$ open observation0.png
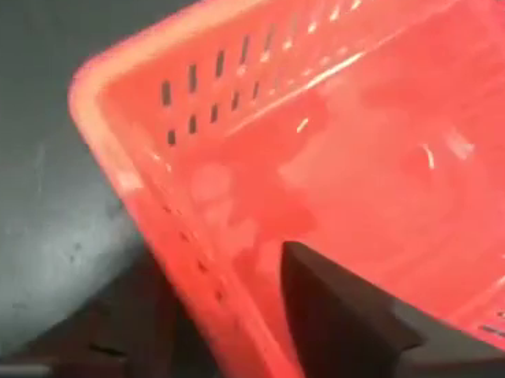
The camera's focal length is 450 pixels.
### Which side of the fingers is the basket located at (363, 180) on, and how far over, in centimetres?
right 4.0 centimeters

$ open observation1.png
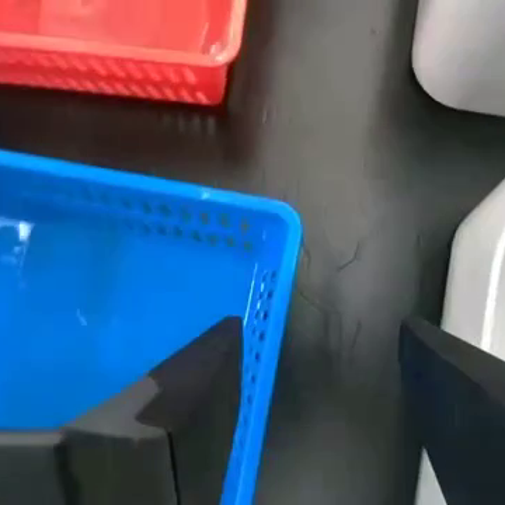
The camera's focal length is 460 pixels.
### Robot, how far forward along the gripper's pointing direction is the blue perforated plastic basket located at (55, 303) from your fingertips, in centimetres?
approx. 7.3 centimeters

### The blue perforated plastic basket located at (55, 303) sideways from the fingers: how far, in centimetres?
left 10.4 centimeters

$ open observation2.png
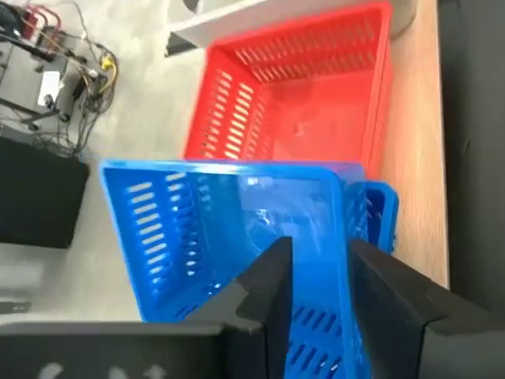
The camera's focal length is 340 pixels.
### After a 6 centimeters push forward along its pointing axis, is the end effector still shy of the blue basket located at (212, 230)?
yes

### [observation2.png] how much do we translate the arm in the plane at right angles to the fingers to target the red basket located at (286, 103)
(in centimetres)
left 1.3 centimeters; up 2.4 centimeters

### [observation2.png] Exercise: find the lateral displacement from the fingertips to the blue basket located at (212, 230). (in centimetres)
left 6.6 centimeters

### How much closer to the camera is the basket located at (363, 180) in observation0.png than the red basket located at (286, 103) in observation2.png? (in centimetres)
17.3 centimeters

